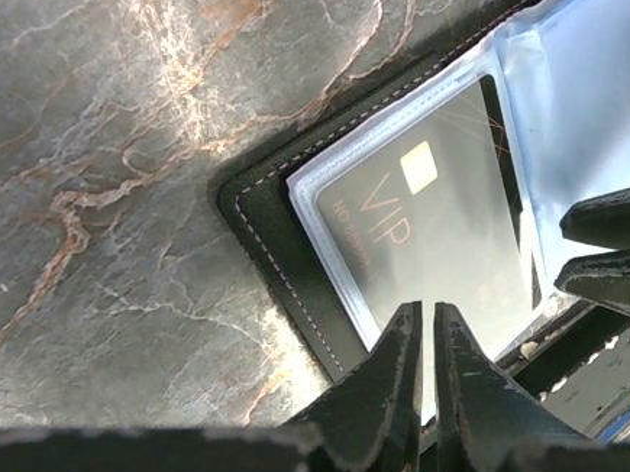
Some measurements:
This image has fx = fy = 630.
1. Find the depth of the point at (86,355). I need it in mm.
133 mm
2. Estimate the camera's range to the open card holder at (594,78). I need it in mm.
164 mm
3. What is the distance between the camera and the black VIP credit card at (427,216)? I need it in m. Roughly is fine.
0.15 m
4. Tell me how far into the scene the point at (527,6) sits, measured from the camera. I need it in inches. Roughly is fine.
6 in
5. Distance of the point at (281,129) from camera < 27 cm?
yes
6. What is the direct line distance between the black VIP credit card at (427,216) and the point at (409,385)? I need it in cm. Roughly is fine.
7 cm
